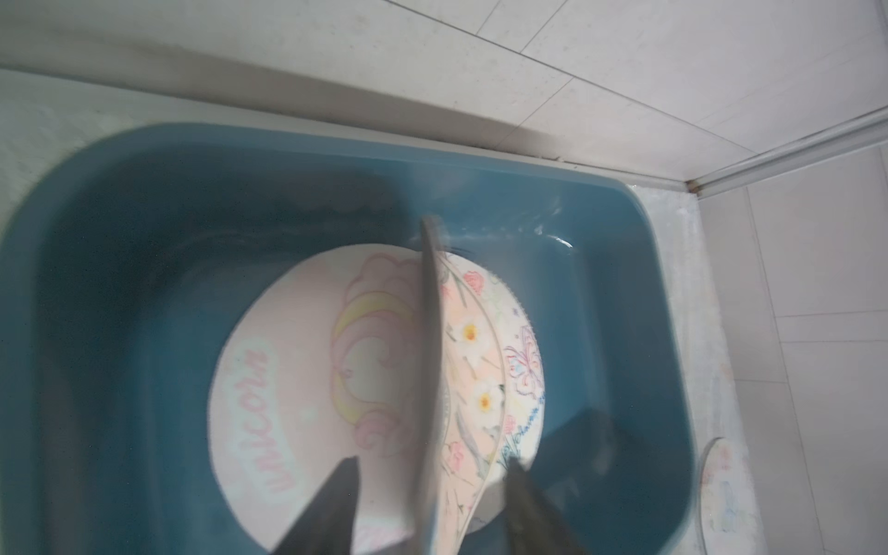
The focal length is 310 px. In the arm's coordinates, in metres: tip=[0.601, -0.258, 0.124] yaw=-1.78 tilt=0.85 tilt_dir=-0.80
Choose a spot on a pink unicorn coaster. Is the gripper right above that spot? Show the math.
Pink unicorn coaster: pixel (297, 385)
Going straight down, the gripper lands at: (350, 416)
Offset right in the picture ≈ -0.028 m
Offset up in the picture ≈ 0.016 m
Picture right, in the arm's axes = (cos(yaw), sin(yaw)) = (cos(-1.78), sin(-1.78)) = (-0.208, -0.978)
Picture up, in the arm's axes = (-sin(yaw), cos(yaw)) = (0.978, -0.208)
Move = offset right · picture right + offset up · picture up = -0.028 · (-0.208, -0.978) + 0.016 · (0.978, -0.208) = (0.021, 0.024) m
Target = tip + move = (0.601, -0.258) + (0.021, 0.024) = (0.622, -0.234) m
Length of the move = √(0.021² + 0.024²) = 0.032 m
Lined up (within 0.02 m)? 0.032 ≥ 0.02, so no
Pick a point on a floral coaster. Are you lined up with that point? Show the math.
Floral coaster: pixel (472, 345)
Going straight down, the gripper lands at: (350, 416)
Offset right in the picture ≈ 0.082 m
Offset up in the picture ≈ 0.035 m
Picture right, in the arm's axes = (cos(yaw), sin(yaw)) = (cos(-1.78), sin(-1.78)) = (-0.208, -0.978)
Picture up, in the arm's axes = (-sin(yaw), cos(yaw)) = (0.978, -0.208)
Move = offset right · picture right + offset up · picture up = 0.082 · (-0.208, -0.978) + 0.035 · (0.978, -0.208) = (0.017, -0.087) m
Target = tip + move = (0.601, -0.258) + (0.017, -0.087) = (0.618, -0.345) m
Length of the move = √(0.017² + (-0.087)²) = 0.089 m
Lined up (within 0.02 m)? 0.089 ≥ 0.02, so no
